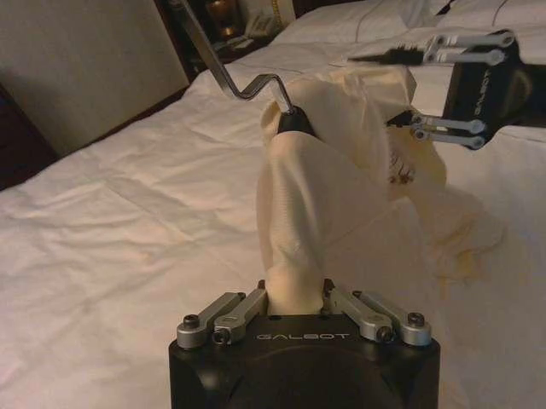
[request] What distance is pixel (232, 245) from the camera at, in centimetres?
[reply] ~68.0 cm
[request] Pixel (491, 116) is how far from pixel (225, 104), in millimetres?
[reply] ~1223 mm
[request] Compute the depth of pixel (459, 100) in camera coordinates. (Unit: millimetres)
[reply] ~290 mm
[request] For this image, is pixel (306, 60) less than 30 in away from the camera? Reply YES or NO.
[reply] NO
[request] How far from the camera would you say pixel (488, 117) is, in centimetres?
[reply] ~28.5 cm
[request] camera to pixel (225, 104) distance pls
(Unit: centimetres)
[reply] ~138.8 cm
